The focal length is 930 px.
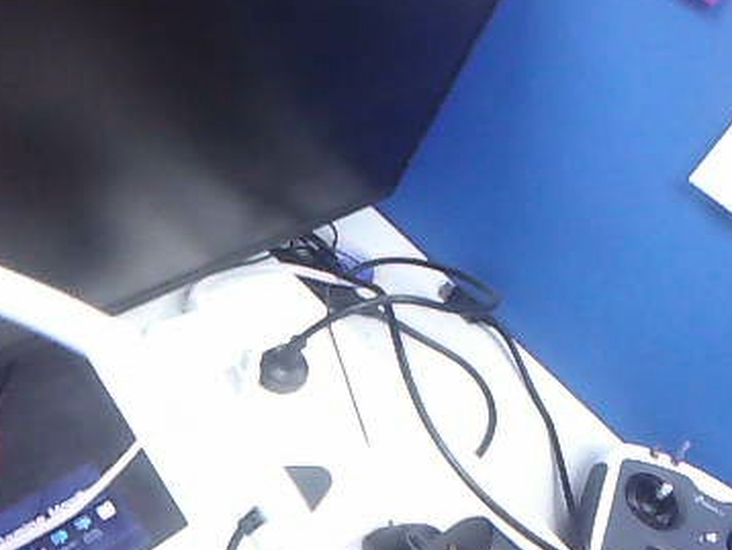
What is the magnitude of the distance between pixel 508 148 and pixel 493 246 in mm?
97

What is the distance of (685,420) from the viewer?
2.536ft

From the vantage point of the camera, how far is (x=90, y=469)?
56.3 centimetres

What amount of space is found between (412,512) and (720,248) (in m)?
0.306

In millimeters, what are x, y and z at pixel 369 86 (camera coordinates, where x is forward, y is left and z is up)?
(483, -1, 99)

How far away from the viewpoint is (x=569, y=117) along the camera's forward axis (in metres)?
0.746

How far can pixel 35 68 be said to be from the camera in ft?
0.989

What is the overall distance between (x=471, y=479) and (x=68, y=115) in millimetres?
426

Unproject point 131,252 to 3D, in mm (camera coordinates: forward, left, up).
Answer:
(440, 109, 11)

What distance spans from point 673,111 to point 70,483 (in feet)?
1.594

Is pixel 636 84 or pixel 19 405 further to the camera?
pixel 636 84

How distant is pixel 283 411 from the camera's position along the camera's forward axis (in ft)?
2.026

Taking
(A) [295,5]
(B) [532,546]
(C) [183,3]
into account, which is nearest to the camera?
(C) [183,3]

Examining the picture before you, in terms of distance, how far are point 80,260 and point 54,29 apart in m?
0.142

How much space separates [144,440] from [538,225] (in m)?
0.384

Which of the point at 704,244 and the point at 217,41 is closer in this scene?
the point at 217,41

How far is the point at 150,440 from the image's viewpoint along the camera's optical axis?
0.596 meters

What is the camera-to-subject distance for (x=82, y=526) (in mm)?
538

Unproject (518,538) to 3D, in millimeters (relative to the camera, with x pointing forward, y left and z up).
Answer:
(659, -106, -183)

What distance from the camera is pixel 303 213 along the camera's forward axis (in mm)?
552

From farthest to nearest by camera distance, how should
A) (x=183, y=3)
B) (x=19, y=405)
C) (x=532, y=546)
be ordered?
(x=532, y=546) → (x=19, y=405) → (x=183, y=3)

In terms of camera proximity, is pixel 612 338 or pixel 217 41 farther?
pixel 612 338

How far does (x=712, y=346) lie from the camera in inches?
28.88
